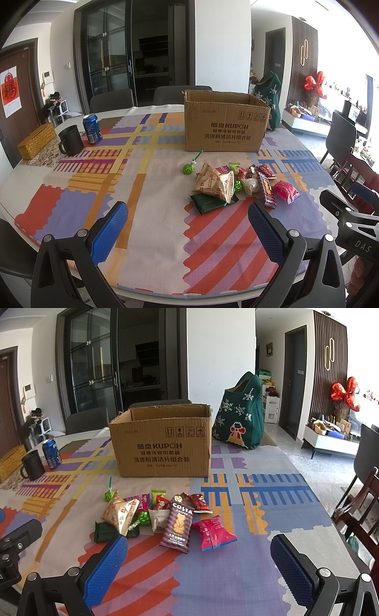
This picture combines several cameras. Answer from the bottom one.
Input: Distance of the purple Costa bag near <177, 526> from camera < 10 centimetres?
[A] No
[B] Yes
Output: A
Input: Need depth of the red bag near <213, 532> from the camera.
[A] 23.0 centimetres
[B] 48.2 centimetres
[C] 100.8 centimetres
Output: A
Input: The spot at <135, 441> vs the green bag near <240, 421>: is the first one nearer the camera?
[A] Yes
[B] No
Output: A
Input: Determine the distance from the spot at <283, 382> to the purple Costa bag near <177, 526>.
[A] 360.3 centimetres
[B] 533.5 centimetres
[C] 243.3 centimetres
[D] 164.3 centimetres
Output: A
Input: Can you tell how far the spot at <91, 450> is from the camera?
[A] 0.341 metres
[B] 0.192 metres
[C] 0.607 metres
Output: C
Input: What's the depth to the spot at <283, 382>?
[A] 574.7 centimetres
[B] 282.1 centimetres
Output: B
